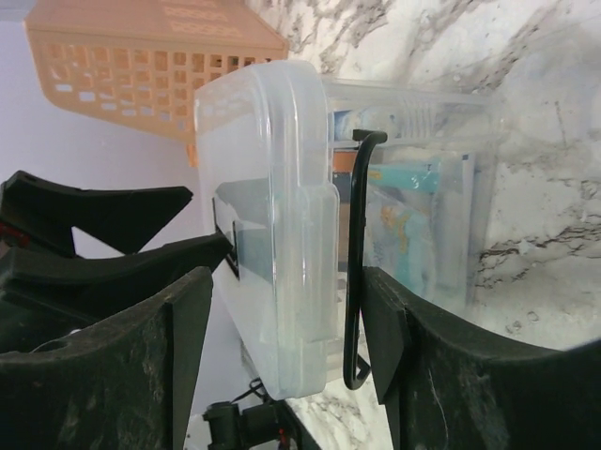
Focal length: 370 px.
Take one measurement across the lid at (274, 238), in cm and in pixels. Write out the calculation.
Real size ≈ 14.9 cm
Opposite edges: (253, 65), (294, 397)
Size in pixels = √((294 − 253)² + (397 − 65)²) = 335 px
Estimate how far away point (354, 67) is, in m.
0.326
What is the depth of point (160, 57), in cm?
41.3
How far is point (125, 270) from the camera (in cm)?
20.5
